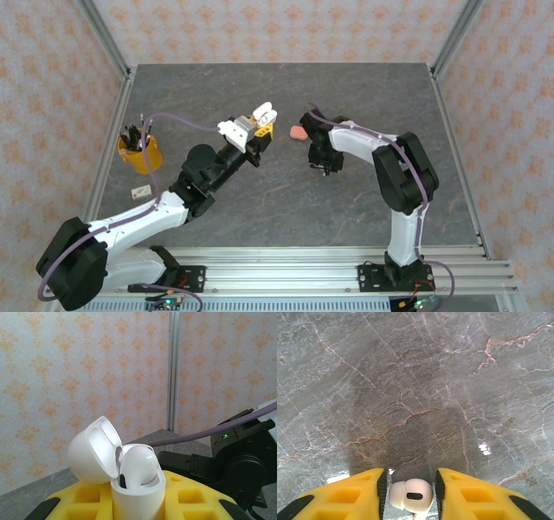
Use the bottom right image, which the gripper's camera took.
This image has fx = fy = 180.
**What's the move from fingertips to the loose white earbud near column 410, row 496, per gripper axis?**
0.001 metres to the left, then 0.001 metres down, then 0.012 metres back

